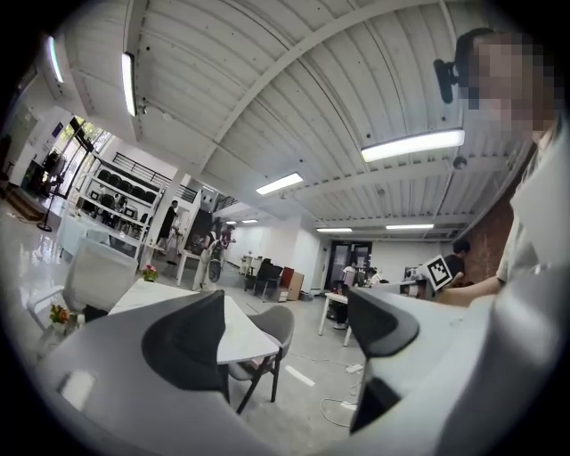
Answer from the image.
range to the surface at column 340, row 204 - 3.434m
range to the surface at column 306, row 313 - 3.110m
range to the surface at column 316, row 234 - 5.251m
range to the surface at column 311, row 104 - 1.291m
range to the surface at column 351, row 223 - 4.102m
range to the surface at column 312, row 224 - 5.065m
